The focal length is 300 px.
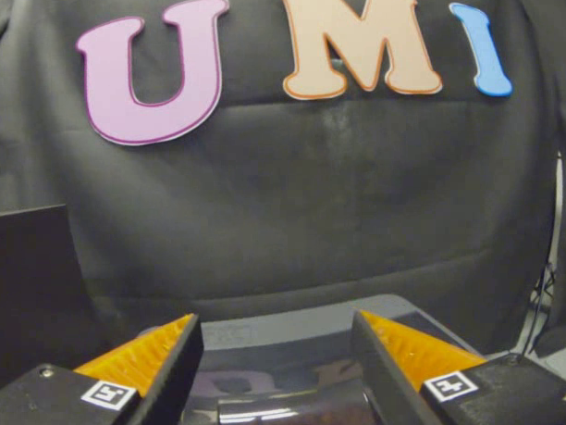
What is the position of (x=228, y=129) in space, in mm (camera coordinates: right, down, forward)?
(-70, -122, 373)

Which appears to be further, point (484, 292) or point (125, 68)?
point (484, 292)

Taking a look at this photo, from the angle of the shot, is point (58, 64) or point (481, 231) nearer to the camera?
point (58, 64)

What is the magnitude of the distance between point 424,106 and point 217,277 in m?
0.424

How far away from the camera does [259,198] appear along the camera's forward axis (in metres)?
0.400

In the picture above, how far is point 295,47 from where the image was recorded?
0.366m

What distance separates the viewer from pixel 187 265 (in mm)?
405

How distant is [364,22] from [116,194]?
1.570 feet

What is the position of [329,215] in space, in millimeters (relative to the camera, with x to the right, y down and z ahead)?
(65, 5, 418)

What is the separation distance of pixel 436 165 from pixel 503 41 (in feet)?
1.420

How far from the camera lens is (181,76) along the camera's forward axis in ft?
1.162

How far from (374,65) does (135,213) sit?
1.386ft

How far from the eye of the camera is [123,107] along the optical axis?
0.347 metres

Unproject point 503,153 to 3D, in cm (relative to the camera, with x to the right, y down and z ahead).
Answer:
(41.4, -11.9, 44.7)

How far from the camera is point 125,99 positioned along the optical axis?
345mm

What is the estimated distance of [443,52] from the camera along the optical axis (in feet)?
1.334

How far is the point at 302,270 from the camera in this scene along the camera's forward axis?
42.5 centimetres

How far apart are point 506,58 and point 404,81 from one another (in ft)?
1.108

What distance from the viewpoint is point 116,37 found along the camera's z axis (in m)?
0.327

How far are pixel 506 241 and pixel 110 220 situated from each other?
68.6cm
